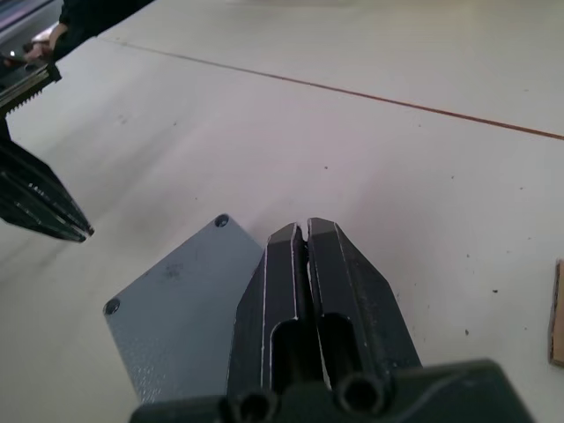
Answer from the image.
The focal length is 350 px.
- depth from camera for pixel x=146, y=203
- 24.3cm
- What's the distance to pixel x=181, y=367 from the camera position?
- 10.7cm
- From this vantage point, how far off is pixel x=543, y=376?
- 13.7cm
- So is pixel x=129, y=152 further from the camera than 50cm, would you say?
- no
